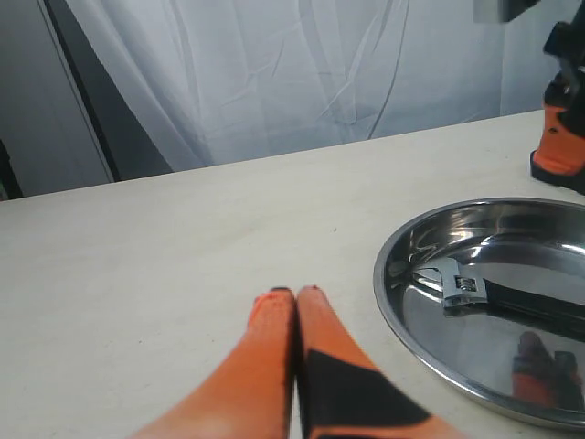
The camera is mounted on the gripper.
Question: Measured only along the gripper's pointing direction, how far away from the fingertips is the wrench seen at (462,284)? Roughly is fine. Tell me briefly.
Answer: Estimated 229 mm.

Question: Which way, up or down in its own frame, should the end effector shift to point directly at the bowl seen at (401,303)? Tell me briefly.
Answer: Move the gripper down.

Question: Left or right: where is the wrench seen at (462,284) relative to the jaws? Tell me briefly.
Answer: Right.

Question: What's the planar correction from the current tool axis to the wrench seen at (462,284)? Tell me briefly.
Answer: The gripper should go 142 mm right and 128 mm down.

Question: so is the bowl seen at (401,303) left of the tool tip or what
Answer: no

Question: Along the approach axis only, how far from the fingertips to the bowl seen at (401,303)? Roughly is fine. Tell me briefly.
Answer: That'd be 225 mm.

